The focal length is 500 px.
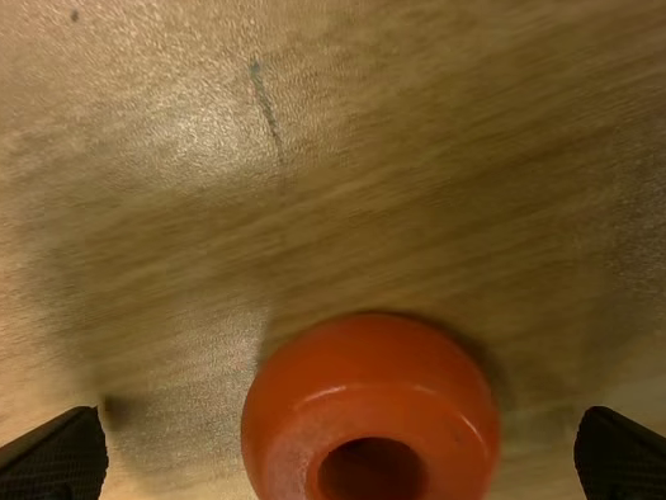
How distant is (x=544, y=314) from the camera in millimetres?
86

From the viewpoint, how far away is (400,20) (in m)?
0.069

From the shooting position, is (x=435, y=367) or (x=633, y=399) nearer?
(x=435, y=367)

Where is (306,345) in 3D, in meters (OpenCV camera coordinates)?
(-0.004, 0.015, 0.076)

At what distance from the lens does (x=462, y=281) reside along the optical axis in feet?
0.275

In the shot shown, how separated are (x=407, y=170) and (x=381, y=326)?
0.081ft

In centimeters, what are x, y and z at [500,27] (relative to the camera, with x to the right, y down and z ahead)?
(2.3, -3.1, 6.9)

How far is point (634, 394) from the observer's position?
0.092 meters

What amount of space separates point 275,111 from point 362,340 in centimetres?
3.7

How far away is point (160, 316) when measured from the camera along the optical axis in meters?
0.087

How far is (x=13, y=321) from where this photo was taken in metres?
0.088

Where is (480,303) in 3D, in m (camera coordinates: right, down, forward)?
(0.025, 0.009, 0.085)

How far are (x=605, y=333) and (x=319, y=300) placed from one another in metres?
0.051

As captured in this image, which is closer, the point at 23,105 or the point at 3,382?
the point at 23,105

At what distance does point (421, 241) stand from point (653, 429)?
63 millimetres

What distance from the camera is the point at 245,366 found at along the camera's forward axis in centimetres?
9.1

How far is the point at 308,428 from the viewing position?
2.81 inches

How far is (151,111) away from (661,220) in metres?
0.081

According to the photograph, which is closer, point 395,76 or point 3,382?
point 395,76

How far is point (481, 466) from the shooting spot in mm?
73
